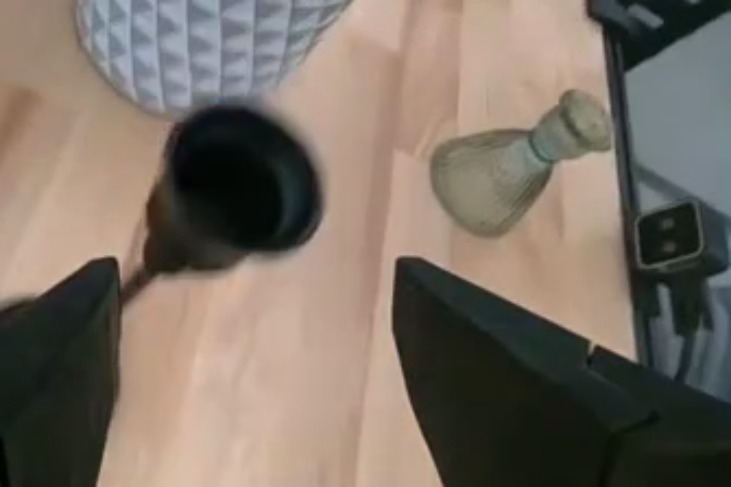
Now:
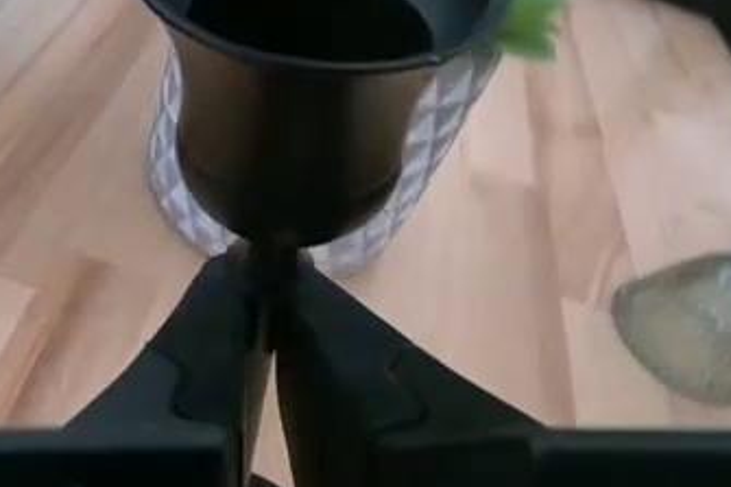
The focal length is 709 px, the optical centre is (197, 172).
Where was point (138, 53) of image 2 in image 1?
out of view
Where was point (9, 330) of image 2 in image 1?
out of view
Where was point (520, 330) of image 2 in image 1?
[358, 172]
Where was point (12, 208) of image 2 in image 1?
out of view
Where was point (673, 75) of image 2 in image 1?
out of view
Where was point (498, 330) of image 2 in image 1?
[342, 171]
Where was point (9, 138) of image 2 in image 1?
out of view
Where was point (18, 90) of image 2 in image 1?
out of view
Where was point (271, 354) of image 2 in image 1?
on the gripper
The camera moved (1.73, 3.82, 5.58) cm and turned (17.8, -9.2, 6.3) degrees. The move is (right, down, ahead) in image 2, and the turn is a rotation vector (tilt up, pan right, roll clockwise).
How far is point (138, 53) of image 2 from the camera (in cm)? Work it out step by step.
Same point in image 1: out of view, so can't triangulate
Estimated depth: about 42.0 cm
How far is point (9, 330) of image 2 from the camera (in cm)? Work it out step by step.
Same point in image 1: out of view, so can't triangulate
Estimated depth: about 27.2 cm
